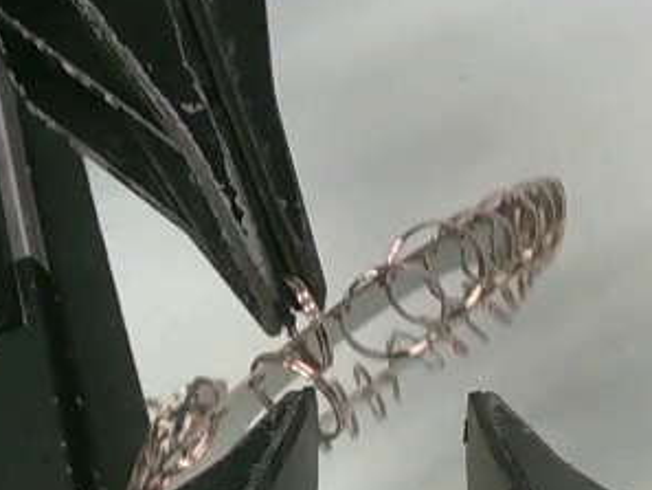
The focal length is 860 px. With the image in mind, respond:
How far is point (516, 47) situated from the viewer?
47.3 cm

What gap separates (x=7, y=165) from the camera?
0.513 m

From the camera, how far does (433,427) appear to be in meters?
0.375

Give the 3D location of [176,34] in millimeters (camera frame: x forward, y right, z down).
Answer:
(147, -24, -35)

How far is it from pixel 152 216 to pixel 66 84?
294 millimetres

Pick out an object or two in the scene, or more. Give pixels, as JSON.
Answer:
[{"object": "keyring", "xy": [444, 280]}]

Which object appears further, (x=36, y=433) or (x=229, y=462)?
(x=36, y=433)

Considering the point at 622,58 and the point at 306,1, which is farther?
the point at 306,1

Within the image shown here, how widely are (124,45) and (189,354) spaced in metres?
0.297

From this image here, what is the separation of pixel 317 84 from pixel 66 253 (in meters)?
0.168

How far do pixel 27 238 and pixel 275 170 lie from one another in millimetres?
363

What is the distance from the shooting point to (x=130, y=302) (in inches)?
17.86

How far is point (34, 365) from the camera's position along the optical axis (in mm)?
442

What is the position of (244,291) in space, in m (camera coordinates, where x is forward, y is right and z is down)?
(0.167, -0.015, 0.009)

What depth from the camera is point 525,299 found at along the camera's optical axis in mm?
393

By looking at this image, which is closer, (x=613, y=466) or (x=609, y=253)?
(x=613, y=466)

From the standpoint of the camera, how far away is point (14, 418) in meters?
0.428

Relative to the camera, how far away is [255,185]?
0.521ft
